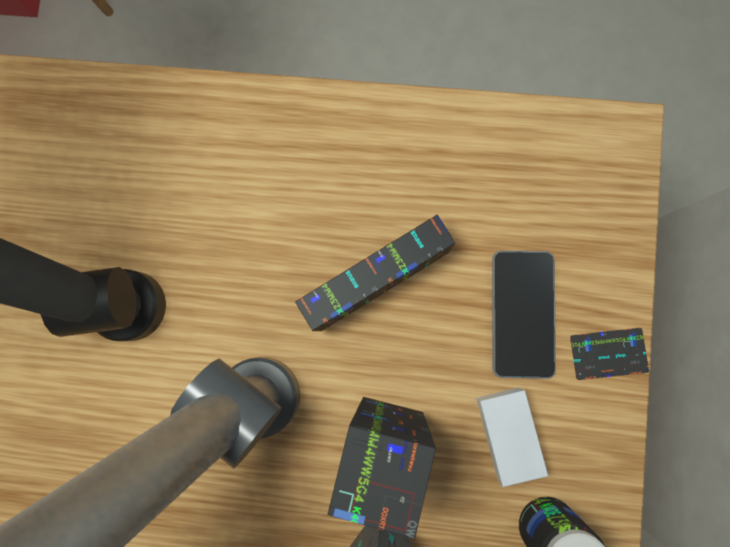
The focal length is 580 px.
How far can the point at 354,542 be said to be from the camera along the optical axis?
672 mm

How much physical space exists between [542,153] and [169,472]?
1.831ft

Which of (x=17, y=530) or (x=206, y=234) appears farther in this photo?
(x=206, y=234)

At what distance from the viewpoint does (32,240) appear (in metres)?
0.744

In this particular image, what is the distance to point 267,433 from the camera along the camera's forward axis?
0.670m

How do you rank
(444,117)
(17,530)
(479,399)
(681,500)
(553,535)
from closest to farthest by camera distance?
(17,530) → (553,535) → (479,399) → (444,117) → (681,500)

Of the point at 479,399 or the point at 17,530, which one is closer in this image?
the point at 17,530

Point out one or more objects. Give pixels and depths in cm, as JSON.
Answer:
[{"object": "box", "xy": [384, 468], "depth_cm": 47.9}, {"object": "phone", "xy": [523, 314], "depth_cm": 69.5}]

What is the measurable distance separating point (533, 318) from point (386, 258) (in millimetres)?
202

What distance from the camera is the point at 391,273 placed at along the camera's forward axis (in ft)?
2.064

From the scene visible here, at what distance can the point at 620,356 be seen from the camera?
0.692 metres

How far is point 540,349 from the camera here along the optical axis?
27.17 inches

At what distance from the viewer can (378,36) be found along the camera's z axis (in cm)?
162.9

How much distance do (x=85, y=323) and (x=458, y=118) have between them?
49.5cm

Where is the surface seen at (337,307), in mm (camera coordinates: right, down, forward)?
(-30, 37, 628)

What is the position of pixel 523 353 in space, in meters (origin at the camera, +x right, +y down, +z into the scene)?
(0.189, 0.095, 0.691)

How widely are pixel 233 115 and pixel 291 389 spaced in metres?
0.357

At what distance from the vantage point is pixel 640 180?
71.2cm
